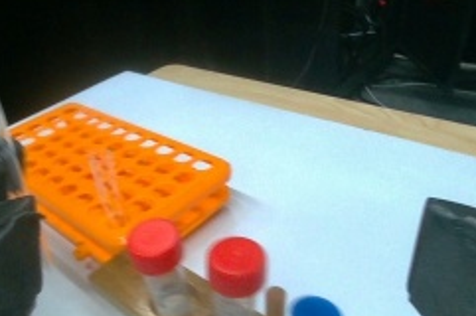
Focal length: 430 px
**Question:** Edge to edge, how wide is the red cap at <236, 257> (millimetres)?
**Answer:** 18 millimetres

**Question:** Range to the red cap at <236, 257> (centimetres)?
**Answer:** 14.6 centimetres

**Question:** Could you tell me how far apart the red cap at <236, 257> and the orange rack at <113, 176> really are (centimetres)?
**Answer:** 15.3 centimetres

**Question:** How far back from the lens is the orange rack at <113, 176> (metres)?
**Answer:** 0.282 metres

